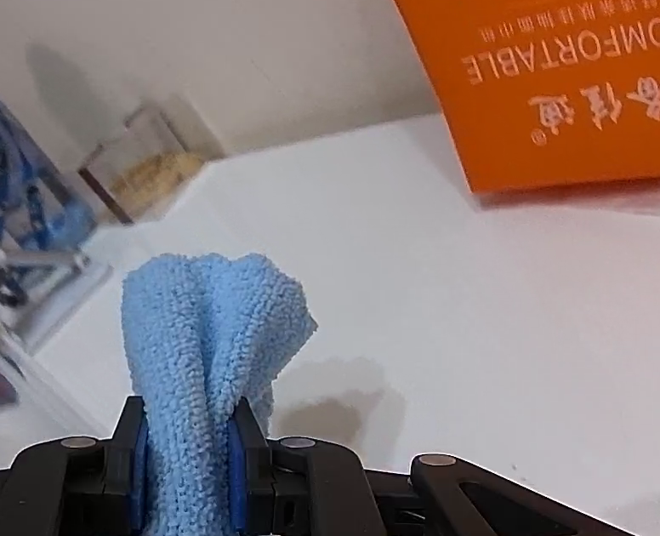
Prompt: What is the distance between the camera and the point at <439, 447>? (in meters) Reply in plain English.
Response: In this image, the depth of the point at <439, 447> is roughly 0.211 meters.

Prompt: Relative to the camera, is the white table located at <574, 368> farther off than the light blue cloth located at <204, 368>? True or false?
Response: True.

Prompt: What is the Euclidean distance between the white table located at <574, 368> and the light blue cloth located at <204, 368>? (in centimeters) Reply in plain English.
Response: The 3D distance between the white table located at <574, 368> and the light blue cloth located at <204, 368> comes to 13.7 centimeters.

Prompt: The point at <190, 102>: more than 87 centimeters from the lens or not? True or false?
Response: False.

